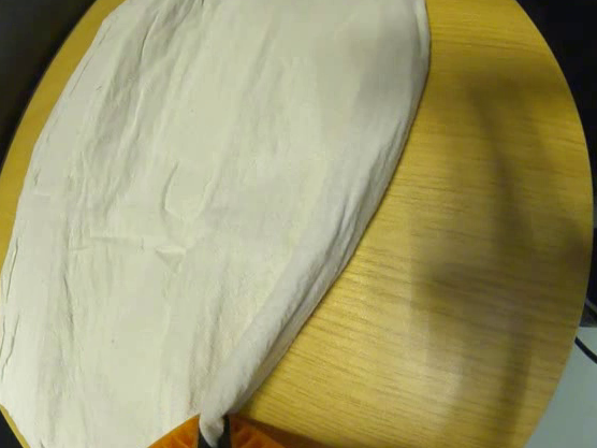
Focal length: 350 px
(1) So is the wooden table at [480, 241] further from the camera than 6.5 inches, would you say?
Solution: no
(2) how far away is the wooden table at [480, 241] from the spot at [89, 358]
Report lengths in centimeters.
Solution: about 21.3 centimeters
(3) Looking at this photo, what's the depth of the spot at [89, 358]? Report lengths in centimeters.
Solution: about 16.4 centimeters
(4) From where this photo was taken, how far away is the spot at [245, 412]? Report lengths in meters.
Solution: about 0.121 meters
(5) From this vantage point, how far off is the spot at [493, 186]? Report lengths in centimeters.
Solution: about 10.4 centimeters
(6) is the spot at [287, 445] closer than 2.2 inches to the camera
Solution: no
